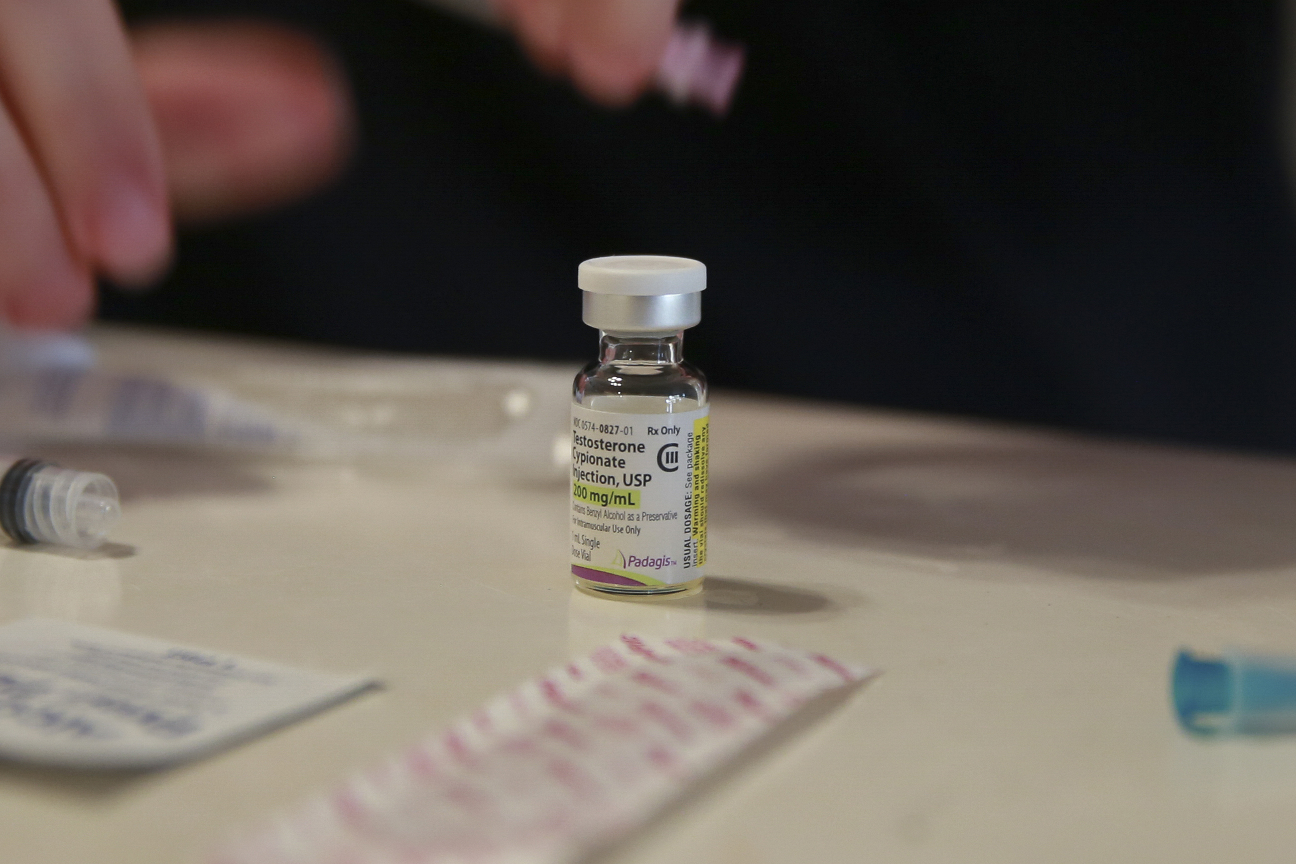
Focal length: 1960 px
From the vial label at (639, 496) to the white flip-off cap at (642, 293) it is 2.3 centimeters.
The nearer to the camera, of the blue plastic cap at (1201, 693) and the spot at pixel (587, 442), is the blue plastic cap at (1201, 693).
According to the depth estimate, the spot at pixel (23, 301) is 31.0 centimeters from the camera.
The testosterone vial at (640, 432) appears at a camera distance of 21.5 centimeters.
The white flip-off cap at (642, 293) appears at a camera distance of 21.3 centimeters.
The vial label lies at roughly 21.7 centimeters from the camera.
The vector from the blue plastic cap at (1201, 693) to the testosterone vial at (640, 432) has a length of 6.5 centimeters.
